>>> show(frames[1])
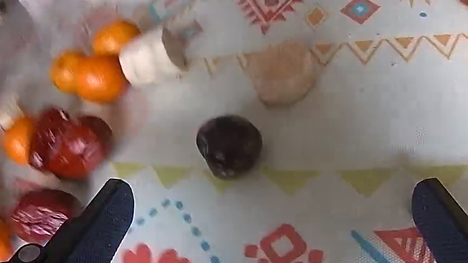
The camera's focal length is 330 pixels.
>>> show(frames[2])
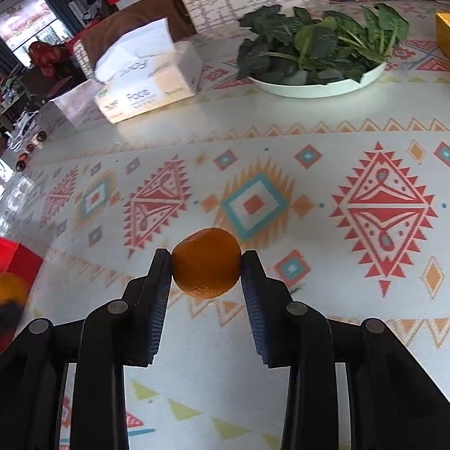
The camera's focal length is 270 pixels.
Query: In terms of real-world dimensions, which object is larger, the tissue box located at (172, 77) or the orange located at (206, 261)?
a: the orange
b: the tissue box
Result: b
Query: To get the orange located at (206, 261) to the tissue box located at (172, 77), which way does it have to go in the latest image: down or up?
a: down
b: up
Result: b
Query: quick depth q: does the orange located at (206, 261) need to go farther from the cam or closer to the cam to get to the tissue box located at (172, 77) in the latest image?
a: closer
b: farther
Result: b
